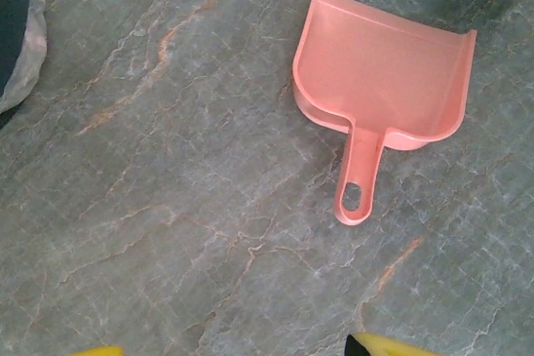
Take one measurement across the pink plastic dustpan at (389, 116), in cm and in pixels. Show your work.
Real span ≈ 12.3 cm
Opposite edges: (295, 90), (451, 134)
Apparent span = √((451 − 295)² + (134 − 90)²) = 162 px
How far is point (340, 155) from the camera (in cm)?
31.3
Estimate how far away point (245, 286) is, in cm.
29.4
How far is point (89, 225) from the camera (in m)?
0.297
